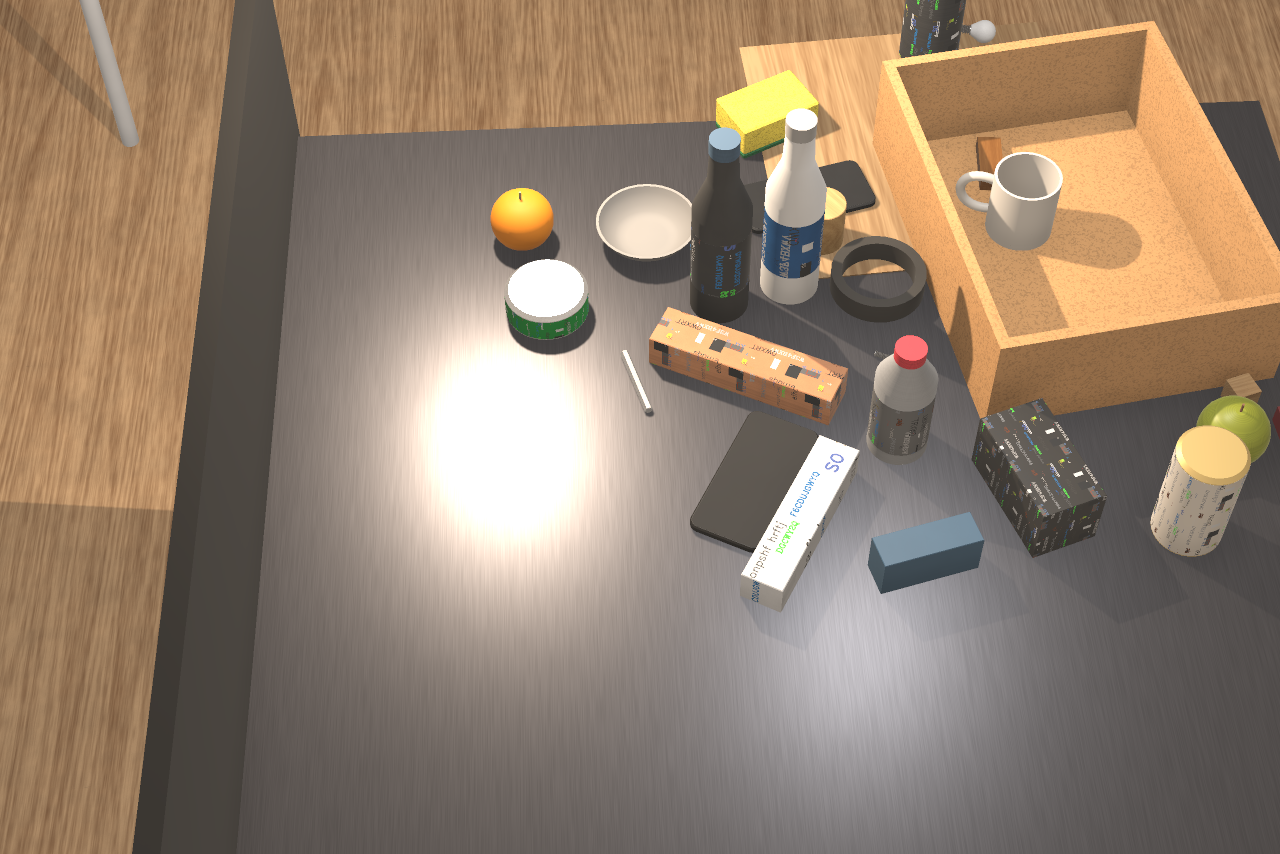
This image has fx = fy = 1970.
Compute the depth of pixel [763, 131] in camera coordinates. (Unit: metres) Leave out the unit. 2.13
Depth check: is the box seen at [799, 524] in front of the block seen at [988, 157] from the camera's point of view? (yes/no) Yes
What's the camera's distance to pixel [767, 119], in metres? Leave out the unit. 2.13
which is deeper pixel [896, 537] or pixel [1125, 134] pixel [1125, 134]
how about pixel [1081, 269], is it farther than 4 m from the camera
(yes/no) No
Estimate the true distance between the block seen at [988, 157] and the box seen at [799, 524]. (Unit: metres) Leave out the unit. 0.54
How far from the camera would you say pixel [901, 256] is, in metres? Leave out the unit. 2.04
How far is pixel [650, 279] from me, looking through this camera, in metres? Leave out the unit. 2.04
